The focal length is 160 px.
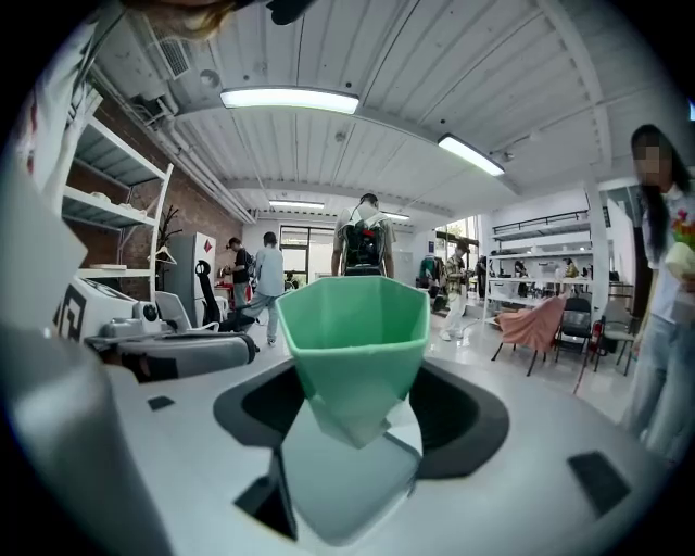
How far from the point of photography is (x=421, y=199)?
370.3 cm

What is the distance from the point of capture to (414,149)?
2031 millimetres

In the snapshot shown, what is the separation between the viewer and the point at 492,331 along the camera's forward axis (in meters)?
2.555

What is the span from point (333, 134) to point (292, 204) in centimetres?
189.1

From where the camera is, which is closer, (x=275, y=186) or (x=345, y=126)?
(x=345, y=126)

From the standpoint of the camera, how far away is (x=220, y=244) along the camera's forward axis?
10.740ft

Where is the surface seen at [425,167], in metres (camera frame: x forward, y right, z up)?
(2.454, 1.293, 1.928)

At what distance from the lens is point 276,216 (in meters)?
4.644

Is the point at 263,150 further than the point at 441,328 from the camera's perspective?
No

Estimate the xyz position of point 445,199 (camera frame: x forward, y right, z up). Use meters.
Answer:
(3.517, 2.315, 1.913)

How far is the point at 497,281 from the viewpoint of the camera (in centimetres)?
262.4

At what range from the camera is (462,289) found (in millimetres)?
2284

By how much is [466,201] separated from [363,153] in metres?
2.920

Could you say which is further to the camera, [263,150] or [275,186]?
[275,186]

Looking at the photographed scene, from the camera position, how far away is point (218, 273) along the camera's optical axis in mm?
3197

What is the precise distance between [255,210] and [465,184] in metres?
5.530

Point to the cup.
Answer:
(354, 348)

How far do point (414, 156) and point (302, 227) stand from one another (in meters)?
3.767
